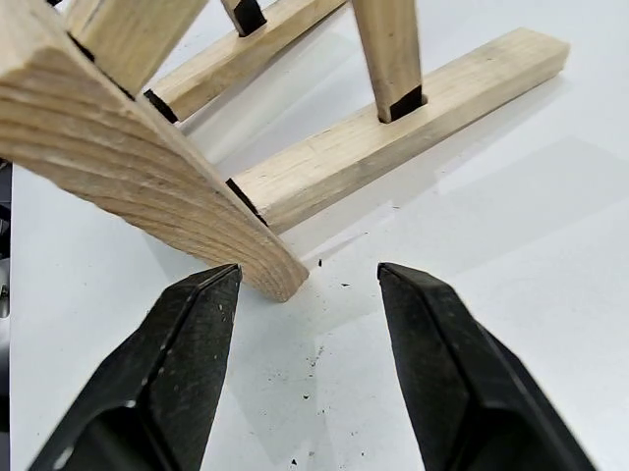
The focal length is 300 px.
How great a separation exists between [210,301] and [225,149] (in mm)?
200

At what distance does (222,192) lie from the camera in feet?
0.351

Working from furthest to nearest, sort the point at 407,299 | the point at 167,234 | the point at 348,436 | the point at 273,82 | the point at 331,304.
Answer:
1. the point at 273,82
2. the point at 331,304
3. the point at 348,436
4. the point at 167,234
5. the point at 407,299

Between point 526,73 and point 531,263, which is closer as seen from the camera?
point 531,263

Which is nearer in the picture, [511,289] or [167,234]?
[167,234]

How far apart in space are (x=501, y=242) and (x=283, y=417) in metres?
0.137

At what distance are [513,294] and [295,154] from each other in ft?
0.449

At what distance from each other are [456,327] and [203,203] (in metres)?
0.085

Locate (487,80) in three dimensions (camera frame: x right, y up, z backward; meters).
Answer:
(0.104, 0.102, -0.176)

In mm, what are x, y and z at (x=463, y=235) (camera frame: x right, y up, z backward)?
(80, 9, -158)

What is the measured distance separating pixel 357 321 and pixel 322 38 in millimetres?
264

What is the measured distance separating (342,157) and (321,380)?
0.121 metres

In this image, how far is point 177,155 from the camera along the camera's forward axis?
0.282 ft

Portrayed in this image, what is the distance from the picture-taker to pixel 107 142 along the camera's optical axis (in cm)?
7.6

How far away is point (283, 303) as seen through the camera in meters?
0.167

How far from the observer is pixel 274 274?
0.481 feet

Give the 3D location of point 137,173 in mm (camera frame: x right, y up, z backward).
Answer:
(-50, 23, -85)

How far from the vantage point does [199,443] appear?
0.068 meters

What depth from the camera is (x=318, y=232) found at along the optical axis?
0.603ft

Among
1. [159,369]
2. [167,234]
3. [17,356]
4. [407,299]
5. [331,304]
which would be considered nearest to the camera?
[159,369]

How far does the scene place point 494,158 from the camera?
17.5 centimetres

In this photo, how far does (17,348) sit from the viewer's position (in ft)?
0.692
